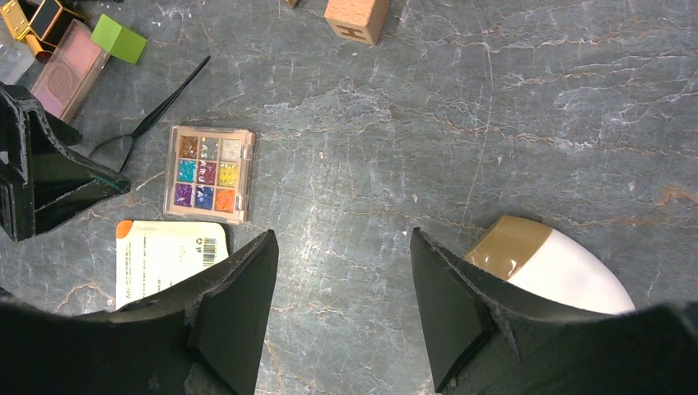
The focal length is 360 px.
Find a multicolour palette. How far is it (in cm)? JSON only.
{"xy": [209, 158], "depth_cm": 27.6}
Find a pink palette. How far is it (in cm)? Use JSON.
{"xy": [73, 67], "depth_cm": 31.2}
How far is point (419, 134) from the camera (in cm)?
23.6
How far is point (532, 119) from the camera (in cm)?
21.7
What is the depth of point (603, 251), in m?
0.206
